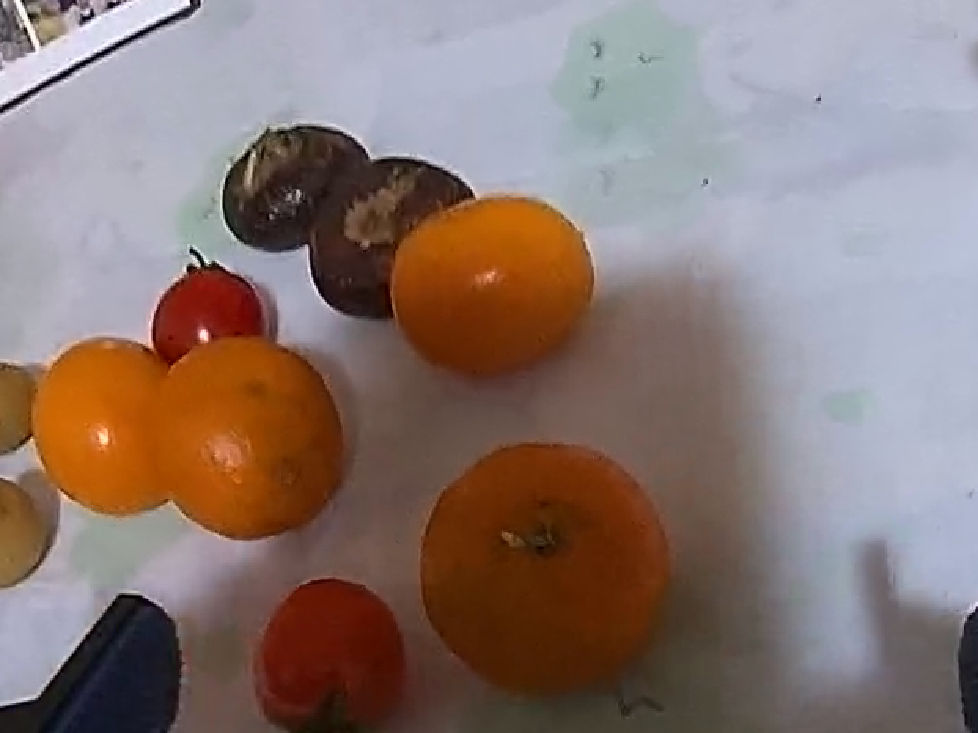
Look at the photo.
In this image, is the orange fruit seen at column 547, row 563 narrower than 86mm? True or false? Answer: true
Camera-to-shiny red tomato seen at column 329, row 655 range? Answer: 145mm
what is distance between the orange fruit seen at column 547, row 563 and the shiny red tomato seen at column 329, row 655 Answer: 41mm
